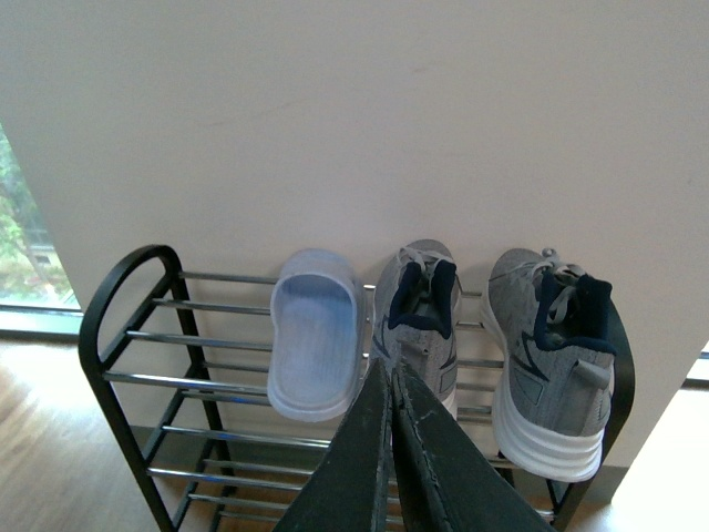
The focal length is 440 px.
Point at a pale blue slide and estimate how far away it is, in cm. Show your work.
Position in the image: (316, 334)
Opposite edges: (273, 334), (362, 337)
Apparent size = sqrt((362 - 273)**2 + (337 - 334)**2) = 89 px
True size ~ 9.3 cm
Depth = focal length * true size / apparent size = 440 * 9.3 / 89 = 46.0 cm
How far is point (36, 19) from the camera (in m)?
0.459
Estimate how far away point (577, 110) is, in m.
0.466
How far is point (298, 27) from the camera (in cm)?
44.4
